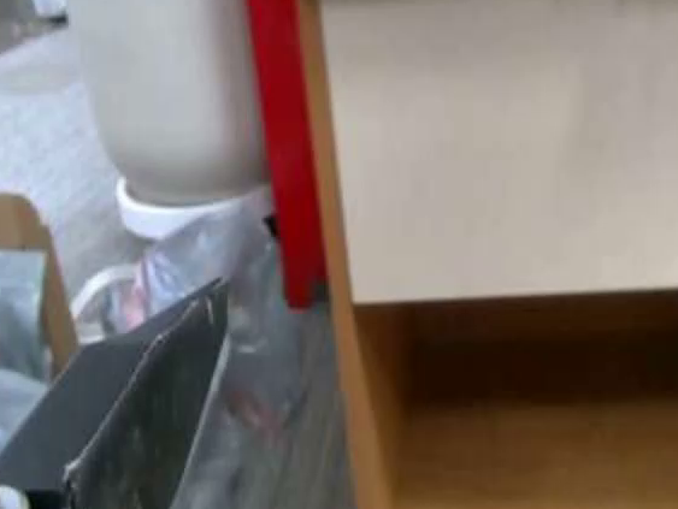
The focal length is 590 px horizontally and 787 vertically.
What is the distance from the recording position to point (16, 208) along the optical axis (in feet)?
2.518

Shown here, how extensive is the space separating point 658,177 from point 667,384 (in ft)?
1.168

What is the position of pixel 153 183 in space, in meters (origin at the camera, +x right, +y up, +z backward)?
(-0.300, 0.087, -1.022)

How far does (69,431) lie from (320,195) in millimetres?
255

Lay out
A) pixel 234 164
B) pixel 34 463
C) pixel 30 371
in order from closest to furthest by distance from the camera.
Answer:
pixel 34 463
pixel 30 371
pixel 234 164

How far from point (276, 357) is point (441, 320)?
8.23 inches

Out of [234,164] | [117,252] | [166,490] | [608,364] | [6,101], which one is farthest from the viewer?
[6,101]

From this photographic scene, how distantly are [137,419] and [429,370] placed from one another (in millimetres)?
583

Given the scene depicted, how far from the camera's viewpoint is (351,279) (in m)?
0.349

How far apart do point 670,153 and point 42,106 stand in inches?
86.16

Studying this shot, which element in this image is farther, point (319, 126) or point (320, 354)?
point (320, 354)

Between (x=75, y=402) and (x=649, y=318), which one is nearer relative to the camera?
(x=75, y=402)

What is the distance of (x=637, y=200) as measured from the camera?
30.2cm

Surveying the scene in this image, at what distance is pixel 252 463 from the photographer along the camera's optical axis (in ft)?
2.305

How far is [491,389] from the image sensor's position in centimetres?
61.7

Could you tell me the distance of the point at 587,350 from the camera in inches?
25.16

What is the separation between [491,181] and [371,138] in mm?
67

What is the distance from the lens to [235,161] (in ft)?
3.281

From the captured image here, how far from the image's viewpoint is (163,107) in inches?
37.72

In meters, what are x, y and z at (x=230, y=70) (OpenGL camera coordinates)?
(-0.163, 0.213, -0.948)

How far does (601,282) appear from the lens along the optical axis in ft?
1.066

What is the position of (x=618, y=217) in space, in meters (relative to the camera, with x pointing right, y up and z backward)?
(0.154, 0.016, -0.308)

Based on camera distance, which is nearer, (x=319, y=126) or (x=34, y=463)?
(x=34, y=463)
